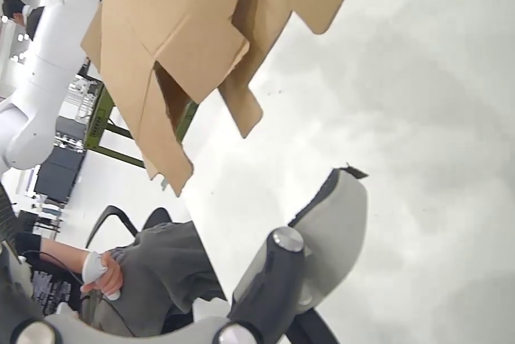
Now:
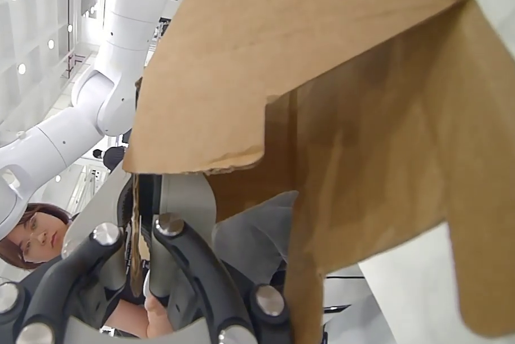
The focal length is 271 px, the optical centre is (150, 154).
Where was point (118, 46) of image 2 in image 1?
[37, 85]
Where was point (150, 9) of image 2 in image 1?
[72, 58]
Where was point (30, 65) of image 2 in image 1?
out of view
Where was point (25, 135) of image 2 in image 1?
out of view
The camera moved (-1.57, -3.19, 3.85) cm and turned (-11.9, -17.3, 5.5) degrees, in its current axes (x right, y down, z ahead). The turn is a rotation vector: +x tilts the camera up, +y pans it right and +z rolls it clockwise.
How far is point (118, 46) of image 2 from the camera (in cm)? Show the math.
Match in image 1: (37, 85)
Lens distortion: small
Corrected for the turn = (37, 85) rotated by (11.9, 17.3, -5.5) degrees = (112, 37)
Parallax in y = 37 - 46 = -9 px, too small to triangulate
Estimated depth ≈ 40.1 cm
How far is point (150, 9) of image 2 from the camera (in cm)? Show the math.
Match in image 1: (72, 58)
Lens distortion: small
Corrected for the turn = (72, 58) rotated by (11.9, 17.3, -5.5) degrees = (141, 0)
Parallax in x = 141 - 150 = -9 px, too small to triangulate
Estimated depth ≈ 35.8 cm
